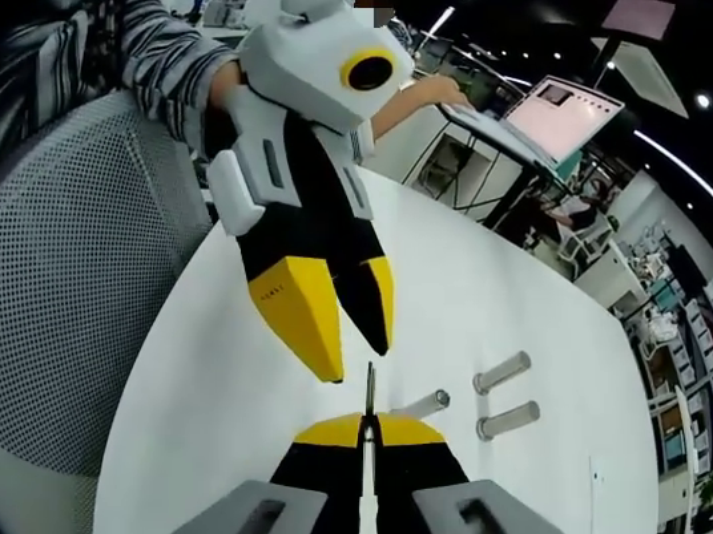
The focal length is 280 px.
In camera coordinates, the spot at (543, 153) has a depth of 45.5 cm.
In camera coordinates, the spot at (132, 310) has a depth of 17.9 cm.
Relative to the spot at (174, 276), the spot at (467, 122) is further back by 17.3 cm.
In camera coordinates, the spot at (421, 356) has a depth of 25.8 cm.
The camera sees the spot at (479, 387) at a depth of 25.4 cm.
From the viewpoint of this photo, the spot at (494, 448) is 21.3 cm away.
